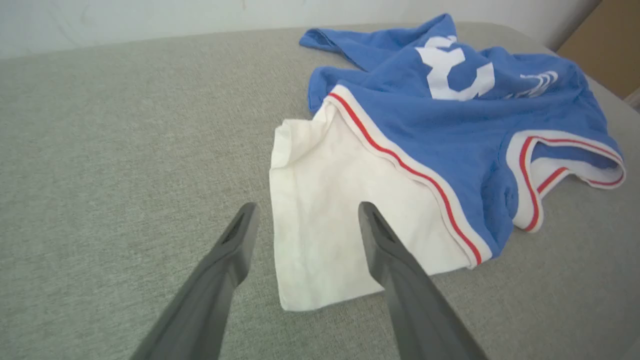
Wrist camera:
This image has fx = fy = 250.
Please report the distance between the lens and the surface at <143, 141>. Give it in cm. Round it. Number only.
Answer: 18
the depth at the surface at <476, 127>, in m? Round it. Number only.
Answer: 0.22
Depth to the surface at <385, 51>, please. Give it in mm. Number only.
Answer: 276
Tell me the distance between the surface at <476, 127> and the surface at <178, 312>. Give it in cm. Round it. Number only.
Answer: 25
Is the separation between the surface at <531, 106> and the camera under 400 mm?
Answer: yes
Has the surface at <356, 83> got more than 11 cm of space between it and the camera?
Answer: yes
